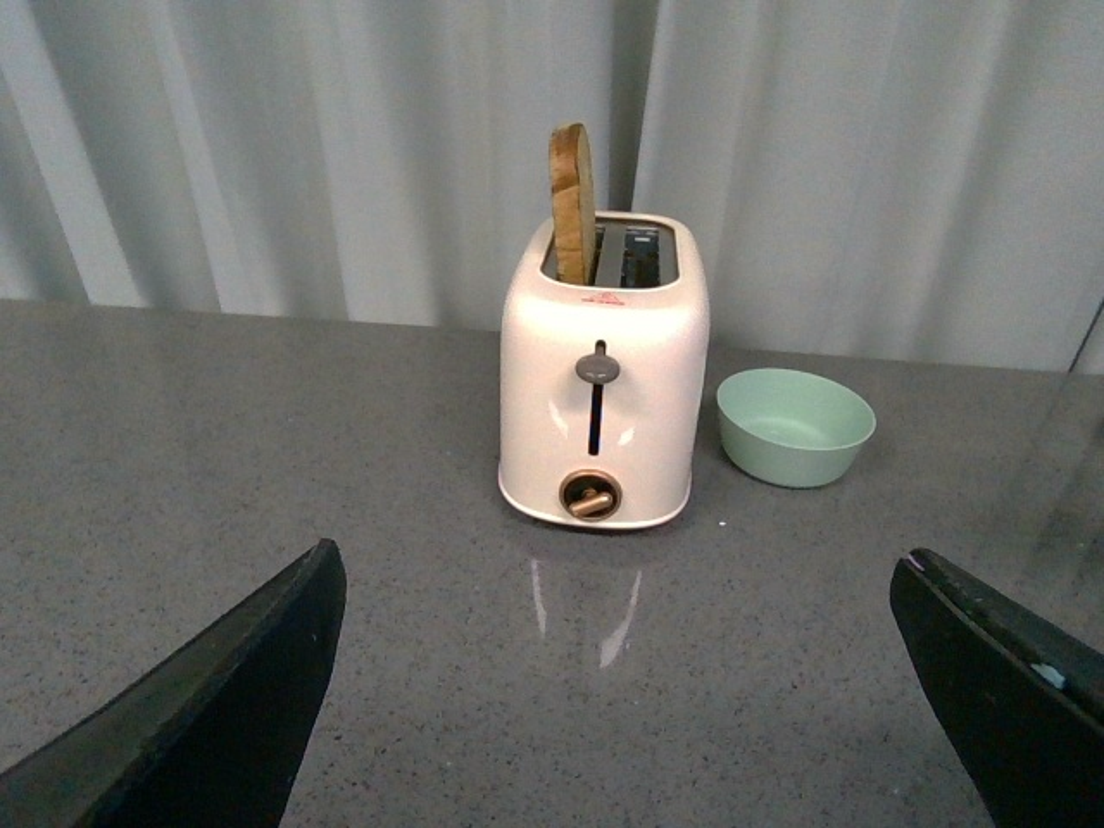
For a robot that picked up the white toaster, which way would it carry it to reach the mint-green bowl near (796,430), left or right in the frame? right
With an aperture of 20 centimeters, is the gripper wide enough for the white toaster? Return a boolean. true
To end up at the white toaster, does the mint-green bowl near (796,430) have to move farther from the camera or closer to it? closer
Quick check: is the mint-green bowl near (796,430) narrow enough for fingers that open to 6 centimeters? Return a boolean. false
